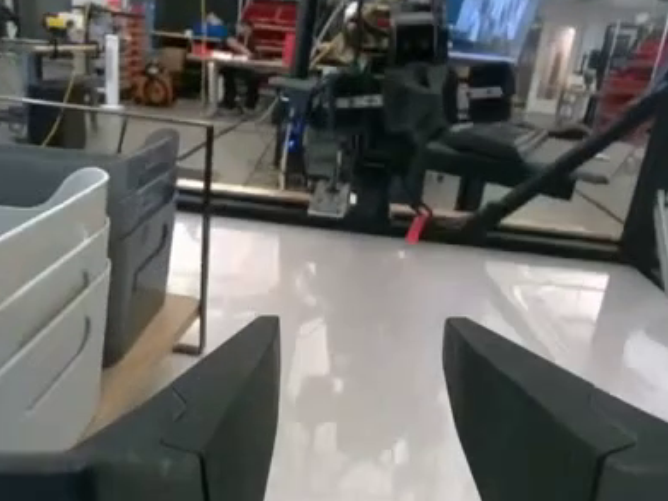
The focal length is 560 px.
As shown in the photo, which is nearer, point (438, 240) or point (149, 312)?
point (149, 312)

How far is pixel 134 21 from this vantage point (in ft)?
10.728

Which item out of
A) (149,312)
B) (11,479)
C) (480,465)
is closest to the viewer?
(11,479)

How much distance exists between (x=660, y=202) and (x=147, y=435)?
2.477ft

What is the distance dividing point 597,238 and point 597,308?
0.208 meters

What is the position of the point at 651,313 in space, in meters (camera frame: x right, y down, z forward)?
(0.315, 0.063, 0.559)

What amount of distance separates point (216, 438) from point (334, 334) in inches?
14.76

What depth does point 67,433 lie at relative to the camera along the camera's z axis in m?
0.273

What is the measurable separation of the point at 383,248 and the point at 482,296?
125mm

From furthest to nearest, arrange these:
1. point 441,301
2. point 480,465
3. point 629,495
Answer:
point 441,301 → point 480,465 → point 629,495

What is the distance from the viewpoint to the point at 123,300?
0.342 meters

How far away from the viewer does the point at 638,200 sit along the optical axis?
706mm

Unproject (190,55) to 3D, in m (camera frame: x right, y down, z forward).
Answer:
(-0.895, -1.211, 3.385)

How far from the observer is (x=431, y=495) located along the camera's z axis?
0.947 feet

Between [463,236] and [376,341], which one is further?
[463,236]

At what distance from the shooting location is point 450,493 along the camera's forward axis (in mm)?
293

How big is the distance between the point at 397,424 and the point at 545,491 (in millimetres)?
282

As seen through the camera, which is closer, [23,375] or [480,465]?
[480,465]

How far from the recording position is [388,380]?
1.275 feet

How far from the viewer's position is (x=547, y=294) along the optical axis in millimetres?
560

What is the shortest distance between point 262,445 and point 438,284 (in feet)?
1.568

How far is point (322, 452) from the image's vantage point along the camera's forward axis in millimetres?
304

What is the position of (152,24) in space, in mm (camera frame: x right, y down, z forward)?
(-1108, -1378, 3309)
